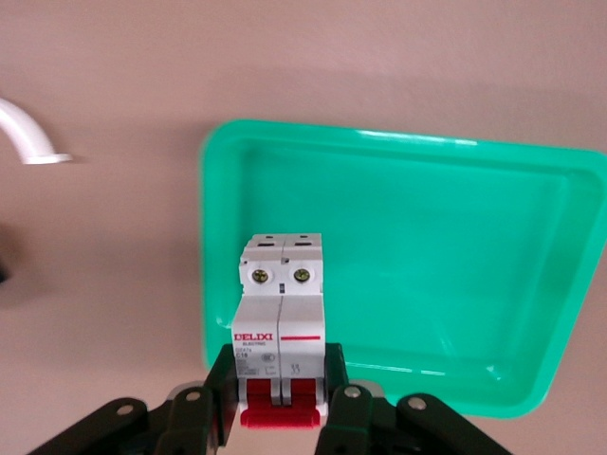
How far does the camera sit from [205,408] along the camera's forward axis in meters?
0.110

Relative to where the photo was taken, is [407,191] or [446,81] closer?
[446,81]

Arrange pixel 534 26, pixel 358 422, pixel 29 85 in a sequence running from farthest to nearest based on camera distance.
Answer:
pixel 29 85 > pixel 534 26 > pixel 358 422

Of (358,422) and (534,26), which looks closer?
(358,422)

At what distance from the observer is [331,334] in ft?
1.148

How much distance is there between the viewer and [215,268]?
1.061 feet

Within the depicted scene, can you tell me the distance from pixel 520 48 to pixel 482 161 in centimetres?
8.2

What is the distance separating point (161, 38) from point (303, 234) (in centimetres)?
20.0

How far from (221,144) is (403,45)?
0.154 meters

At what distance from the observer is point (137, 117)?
294mm

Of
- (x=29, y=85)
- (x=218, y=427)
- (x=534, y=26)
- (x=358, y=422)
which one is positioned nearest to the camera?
(x=358, y=422)

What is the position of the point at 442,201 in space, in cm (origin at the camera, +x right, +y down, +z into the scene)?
(11.2, -2.3, 30.0)

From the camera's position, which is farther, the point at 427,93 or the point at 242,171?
the point at 242,171

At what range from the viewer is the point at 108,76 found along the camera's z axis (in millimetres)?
285

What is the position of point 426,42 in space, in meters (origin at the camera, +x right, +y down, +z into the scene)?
(0.087, -0.135, 0.262)

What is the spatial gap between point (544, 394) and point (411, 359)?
0.394 ft

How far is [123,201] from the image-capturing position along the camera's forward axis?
0.319m

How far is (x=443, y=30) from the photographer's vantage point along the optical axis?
259mm

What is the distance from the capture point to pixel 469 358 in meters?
0.350

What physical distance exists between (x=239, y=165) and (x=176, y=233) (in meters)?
0.086

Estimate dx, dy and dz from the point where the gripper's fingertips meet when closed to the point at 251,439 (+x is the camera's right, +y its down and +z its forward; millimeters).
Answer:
(-49, 174, 240)

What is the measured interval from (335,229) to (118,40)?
224mm

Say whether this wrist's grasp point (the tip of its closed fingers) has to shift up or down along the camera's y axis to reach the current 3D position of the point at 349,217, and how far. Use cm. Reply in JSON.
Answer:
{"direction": "up", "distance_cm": 6.9}

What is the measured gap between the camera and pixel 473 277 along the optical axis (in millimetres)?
321

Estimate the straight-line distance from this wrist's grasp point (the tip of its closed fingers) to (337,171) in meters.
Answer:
0.176

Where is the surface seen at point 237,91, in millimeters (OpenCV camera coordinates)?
(-53, -106, 282)

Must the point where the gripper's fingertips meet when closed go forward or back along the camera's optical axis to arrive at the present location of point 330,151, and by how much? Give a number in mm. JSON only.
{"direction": "forward", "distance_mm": 129}
